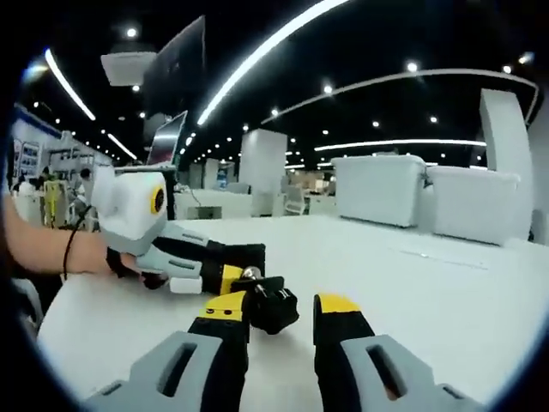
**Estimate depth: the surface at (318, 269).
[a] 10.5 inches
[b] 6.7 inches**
[a] 10.5 inches

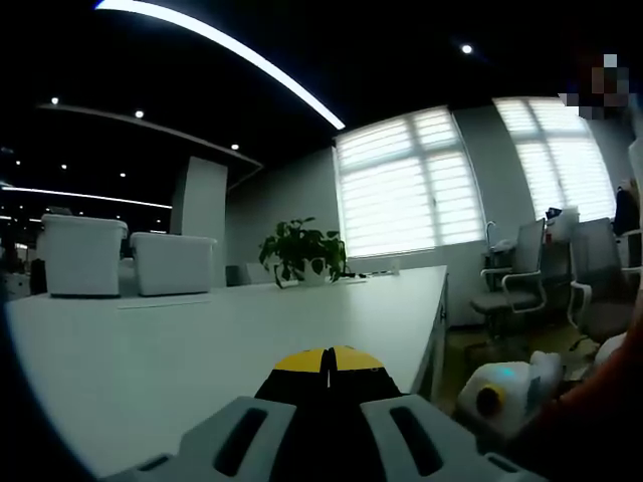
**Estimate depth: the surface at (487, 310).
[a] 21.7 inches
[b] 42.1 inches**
[b] 42.1 inches

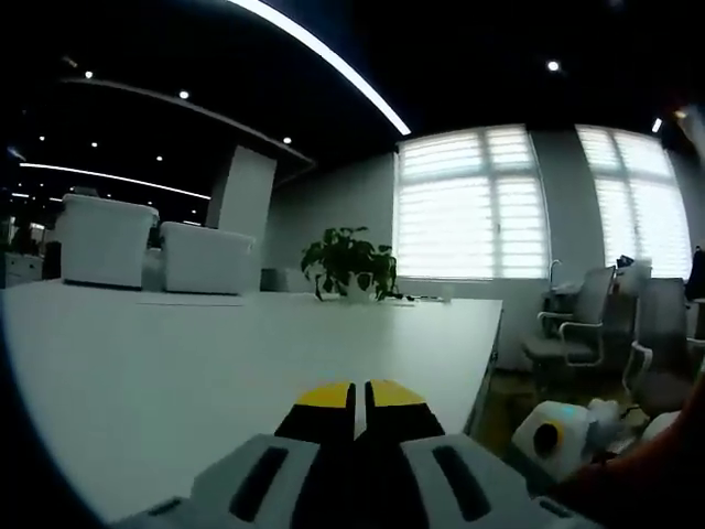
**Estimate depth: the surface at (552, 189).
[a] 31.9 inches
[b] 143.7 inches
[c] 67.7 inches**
[c] 67.7 inches

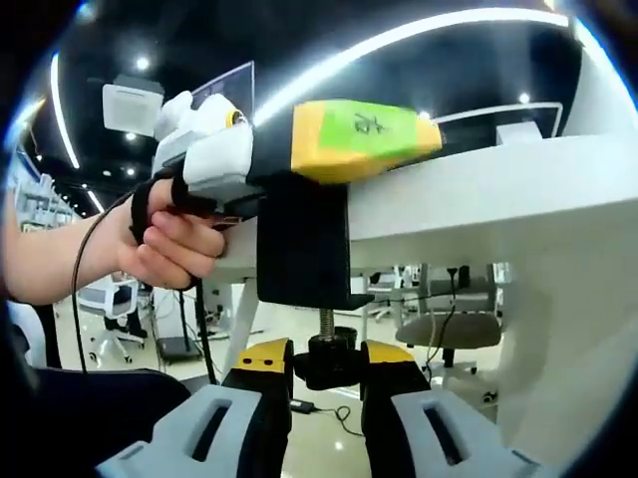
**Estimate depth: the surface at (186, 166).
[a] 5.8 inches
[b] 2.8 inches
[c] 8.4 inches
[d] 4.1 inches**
[b] 2.8 inches

